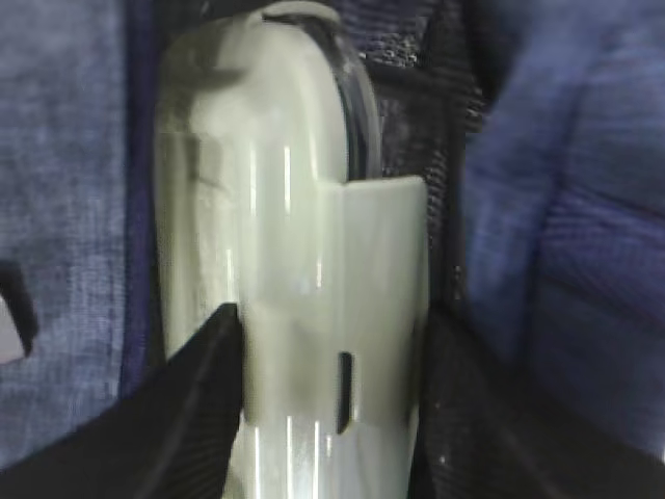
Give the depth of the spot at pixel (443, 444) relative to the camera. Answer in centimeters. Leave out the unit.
10.5
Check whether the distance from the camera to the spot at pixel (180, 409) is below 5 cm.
No
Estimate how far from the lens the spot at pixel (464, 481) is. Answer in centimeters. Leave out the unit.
9.1
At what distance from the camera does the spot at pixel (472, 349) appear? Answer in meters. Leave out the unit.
0.095
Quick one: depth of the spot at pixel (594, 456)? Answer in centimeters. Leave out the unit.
6.4
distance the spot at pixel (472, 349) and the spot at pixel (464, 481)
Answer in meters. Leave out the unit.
0.023
